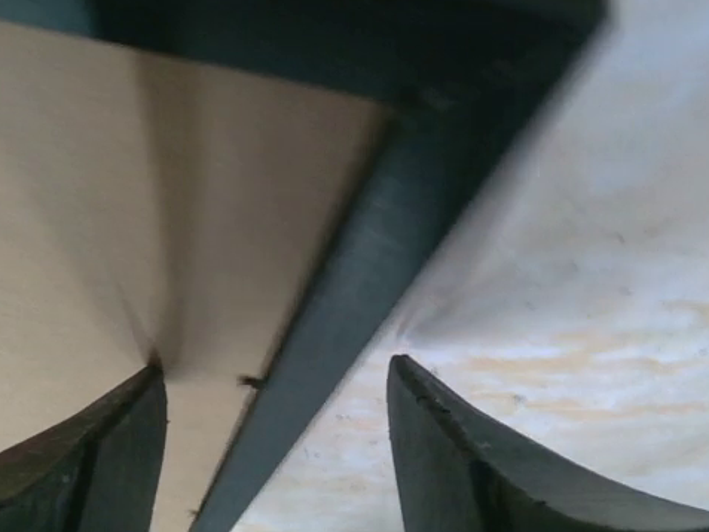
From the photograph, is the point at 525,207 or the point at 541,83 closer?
the point at 541,83

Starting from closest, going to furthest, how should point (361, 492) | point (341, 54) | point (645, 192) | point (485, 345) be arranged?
point (341, 54), point (645, 192), point (485, 345), point (361, 492)

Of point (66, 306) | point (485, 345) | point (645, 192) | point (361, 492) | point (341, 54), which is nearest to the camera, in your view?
point (341, 54)

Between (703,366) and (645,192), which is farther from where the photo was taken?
(703,366)

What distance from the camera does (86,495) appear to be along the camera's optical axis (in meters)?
0.086

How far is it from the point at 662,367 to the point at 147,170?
5.18 inches

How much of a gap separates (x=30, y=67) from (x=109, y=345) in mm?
82

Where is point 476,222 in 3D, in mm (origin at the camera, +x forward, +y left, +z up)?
(113, -21, 8)

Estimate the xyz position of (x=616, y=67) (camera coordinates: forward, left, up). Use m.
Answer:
(0.085, -0.033, 0.025)

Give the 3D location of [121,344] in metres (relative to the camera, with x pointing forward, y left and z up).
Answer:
(0.146, 0.055, -0.018)

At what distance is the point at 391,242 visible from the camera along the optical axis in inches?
4.32

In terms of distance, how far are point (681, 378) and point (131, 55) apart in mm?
152

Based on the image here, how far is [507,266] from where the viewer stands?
4.92 inches

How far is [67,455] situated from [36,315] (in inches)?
2.52

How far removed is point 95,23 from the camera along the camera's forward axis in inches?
2.91

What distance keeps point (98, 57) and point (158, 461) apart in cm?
9.0

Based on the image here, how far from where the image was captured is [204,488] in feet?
0.832

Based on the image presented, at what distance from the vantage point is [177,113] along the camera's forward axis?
87 mm

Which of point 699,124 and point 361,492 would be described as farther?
point 361,492

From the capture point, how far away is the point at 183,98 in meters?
0.085

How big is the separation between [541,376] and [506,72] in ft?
0.356

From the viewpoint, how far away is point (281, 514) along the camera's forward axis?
12.35 inches

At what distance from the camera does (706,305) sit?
0.137 metres
